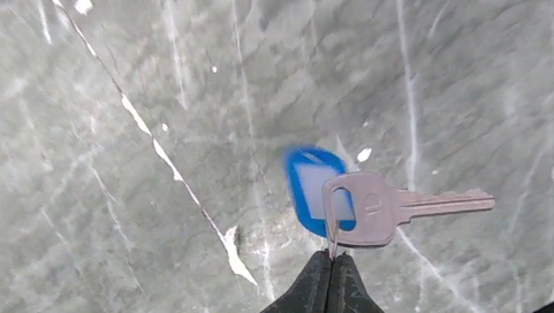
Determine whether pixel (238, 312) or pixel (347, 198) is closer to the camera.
Pixel (347, 198)
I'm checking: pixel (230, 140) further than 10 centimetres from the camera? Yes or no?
Yes
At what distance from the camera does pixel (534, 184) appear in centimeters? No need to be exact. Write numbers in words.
Twenty-five centimetres
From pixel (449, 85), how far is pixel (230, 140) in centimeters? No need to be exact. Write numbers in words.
Eleven centimetres
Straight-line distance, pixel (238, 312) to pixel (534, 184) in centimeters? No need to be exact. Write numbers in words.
Eighteen centimetres
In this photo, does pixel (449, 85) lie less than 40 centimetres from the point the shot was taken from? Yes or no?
Yes
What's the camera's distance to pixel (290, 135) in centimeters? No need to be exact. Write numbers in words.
Twenty-five centimetres
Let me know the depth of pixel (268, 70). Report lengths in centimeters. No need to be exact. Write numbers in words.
Twenty-four centimetres
